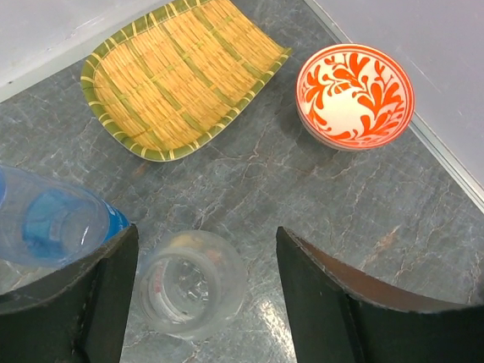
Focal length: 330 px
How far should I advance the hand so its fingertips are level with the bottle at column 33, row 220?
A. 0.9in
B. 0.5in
A.
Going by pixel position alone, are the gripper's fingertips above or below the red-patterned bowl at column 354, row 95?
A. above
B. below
B.
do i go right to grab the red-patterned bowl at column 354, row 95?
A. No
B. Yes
B.
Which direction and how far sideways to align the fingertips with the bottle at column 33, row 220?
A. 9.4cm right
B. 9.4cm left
B.
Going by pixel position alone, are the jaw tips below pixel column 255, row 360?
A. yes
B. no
B.
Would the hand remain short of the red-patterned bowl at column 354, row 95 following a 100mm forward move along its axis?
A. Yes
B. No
A.
